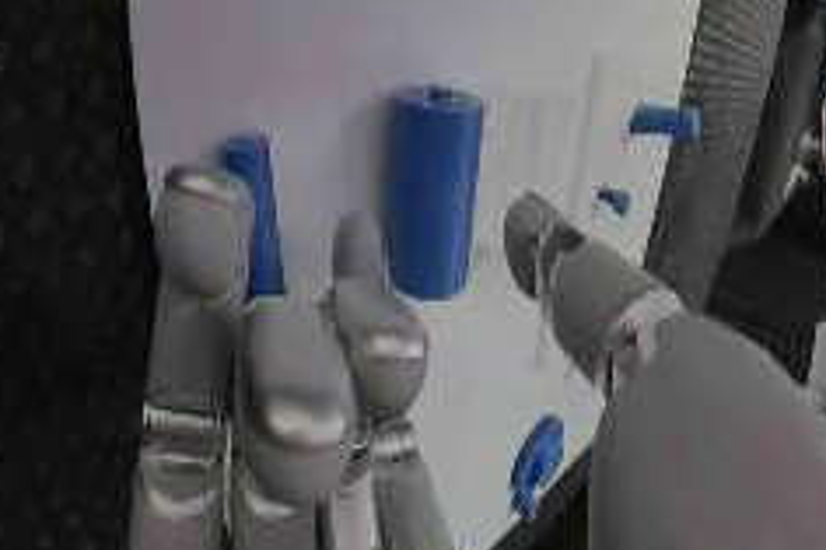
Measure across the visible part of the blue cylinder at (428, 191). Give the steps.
Actual size ≈ 3.1 cm
Opposite edges: (385, 189), (473, 195)
Apparent size = √((473 − 385)² + (195 − 189)²) = 88 px
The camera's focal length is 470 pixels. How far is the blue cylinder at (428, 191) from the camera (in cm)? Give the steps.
Depth = focal length × actual size / apparent size = 470 × 3.1 / 88 = 16.6 cm
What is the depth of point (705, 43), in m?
0.367
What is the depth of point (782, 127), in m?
1.177
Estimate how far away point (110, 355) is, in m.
0.123
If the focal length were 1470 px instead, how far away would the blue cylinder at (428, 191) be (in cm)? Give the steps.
Depth = focal length × actual size / apparent size = 1470 × 3.1 / 88 = 51.8 cm
